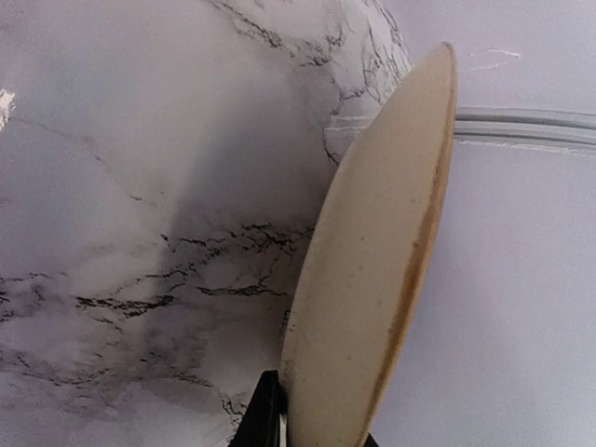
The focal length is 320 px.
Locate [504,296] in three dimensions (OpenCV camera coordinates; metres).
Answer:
(0.220, 0.077, 0.274)

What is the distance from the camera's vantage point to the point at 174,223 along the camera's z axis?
0.090m

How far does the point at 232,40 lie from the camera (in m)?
0.097

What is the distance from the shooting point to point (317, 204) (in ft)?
0.484

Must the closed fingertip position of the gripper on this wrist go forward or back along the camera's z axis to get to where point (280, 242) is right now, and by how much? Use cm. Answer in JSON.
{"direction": "forward", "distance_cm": 3.7}

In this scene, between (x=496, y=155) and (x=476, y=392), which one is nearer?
(x=476, y=392)

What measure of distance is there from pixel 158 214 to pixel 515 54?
1.022ft

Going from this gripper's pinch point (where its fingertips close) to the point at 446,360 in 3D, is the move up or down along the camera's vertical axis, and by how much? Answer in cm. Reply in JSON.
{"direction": "down", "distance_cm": 9.3}

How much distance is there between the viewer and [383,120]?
7.6cm

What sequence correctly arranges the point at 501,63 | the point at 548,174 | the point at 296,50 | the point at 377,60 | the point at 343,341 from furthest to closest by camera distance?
the point at 548,174 → the point at 501,63 → the point at 377,60 → the point at 296,50 → the point at 343,341

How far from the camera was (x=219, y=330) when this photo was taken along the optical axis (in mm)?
109

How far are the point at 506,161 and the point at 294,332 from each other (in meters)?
0.351

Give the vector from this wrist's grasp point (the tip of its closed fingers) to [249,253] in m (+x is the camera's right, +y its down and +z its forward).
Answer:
(-0.016, -0.040, 0.023)

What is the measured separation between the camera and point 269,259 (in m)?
0.126

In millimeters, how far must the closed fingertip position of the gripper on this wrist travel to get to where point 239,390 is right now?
38

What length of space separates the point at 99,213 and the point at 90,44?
4.4 centimetres

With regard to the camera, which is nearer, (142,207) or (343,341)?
(343,341)

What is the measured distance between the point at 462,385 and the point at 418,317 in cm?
9.0

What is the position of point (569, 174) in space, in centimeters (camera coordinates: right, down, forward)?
(31.1, -5.2, 26.1)

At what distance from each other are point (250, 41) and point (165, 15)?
3.5 cm

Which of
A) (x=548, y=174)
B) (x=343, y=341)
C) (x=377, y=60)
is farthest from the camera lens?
(x=548, y=174)

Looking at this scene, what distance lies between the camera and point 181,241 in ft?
0.305

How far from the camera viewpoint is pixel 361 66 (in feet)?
0.557

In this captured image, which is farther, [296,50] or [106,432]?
[296,50]

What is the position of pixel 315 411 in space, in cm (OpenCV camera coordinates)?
(0.6, 4.3, 6.4)

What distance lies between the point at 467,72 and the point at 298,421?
12.95 inches

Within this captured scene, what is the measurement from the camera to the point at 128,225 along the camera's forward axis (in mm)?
79
